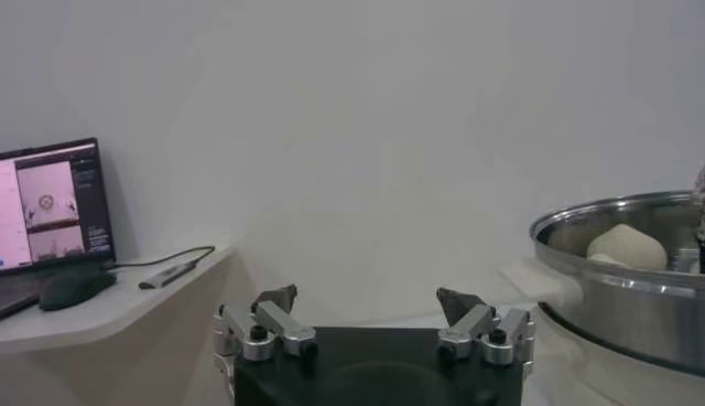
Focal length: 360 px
- depth of the surface at <416, 242>: 68.3 cm
- distance camera to the surface at <269, 162>: 69.1 cm
- the surface at <318, 303> depth estimate: 71.5 cm
